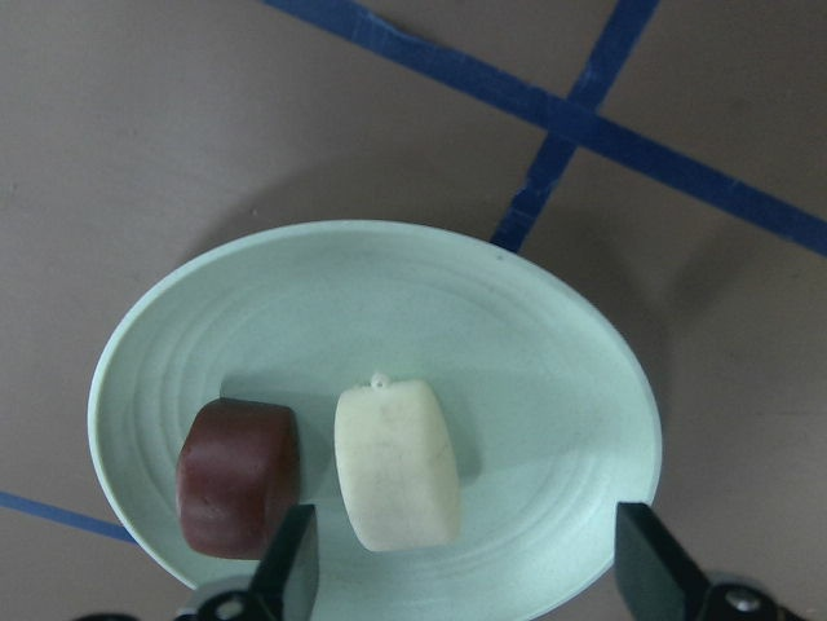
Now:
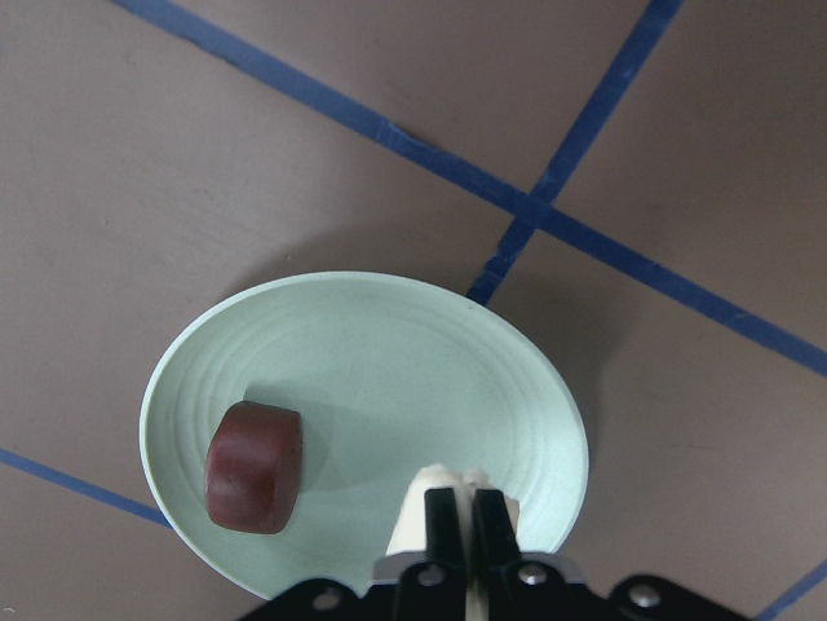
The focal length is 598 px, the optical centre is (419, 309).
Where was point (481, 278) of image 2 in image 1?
[507, 220]
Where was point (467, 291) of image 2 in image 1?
[490, 238]
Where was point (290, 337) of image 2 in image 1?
[267, 315]
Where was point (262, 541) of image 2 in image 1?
hidden
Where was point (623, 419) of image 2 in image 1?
[695, 387]
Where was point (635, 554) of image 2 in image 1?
[709, 543]
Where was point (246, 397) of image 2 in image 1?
[222, 394]
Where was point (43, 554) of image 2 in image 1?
[15, 587]
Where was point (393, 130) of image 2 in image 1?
[375, 21]
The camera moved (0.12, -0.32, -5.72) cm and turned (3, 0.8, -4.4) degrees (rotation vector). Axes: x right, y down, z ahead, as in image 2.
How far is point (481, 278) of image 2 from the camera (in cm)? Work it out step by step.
Same point in image 1: (507, 220)
Lens distortion: small
Corrected for the turn = (507, 220) rotated by (-3, -0.8, 4.4) degrees = (503, 259)
Parallax in x = 503 - 481 = 22 px
Pixels from centre = 503 - 419 = 84 px
Depth = (focal length * move right - pixels from centre * move ahead) / parallax = (598 * 0.12 - 84 * (-5.72)) / 22 = (71.76 - (-480.48)) / 22 = 552.24 / 22 = 25.1 cm
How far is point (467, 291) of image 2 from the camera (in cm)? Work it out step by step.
Same point in image 1: (490, 238)
Lens distortion: small
Corrected for the turn = (490, 238) rotated by (-3, -0.8, 4.4) degrees = (485, 275)
Parallax in x = 485 - 467 = 18 px
Pixels from centre = 485 - 419 = 66 px
Depth = (focal length * move right - pixels from centre * move ahead) / parallax = (598 * 0.12 - 66 * (-5.72)) / 18 = (71.76 - (-377.52)) / 18 = 449.28 / 18 = 25.0 cm
